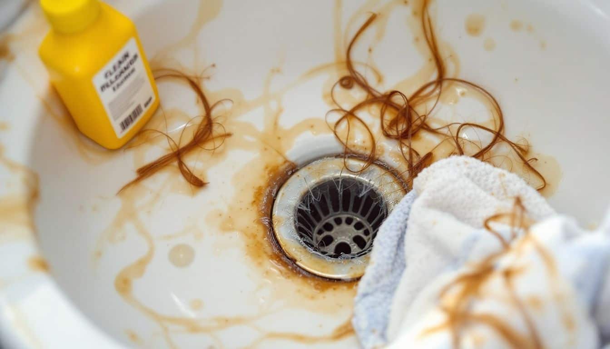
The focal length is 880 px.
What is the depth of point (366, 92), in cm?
48.0
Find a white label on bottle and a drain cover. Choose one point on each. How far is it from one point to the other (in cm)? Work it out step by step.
White label on bottle: at (125, 88), depth: about 41.3 cm
Drain cover: at (334, 215), depth: about 47.4 cm
Difference in the image plane: about 11.9 cm
Depth difference = 47.4 - 41.3 = 6.1 cm
Total distance = sqrt(difference in the image plane^2 + depth difference^2) = sqrt(11.9^2 + 6.1^2) = 13.4 cm
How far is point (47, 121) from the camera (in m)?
0.399
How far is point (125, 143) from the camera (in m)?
0.441
